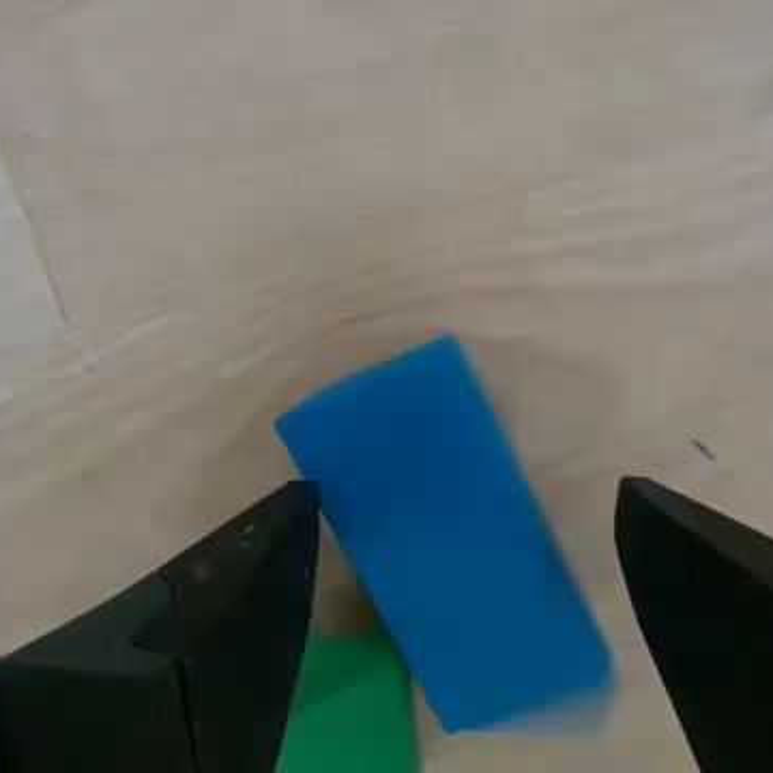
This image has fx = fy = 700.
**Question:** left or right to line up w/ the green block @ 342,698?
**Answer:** left

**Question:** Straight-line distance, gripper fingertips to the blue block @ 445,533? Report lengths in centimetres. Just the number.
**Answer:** 0.6

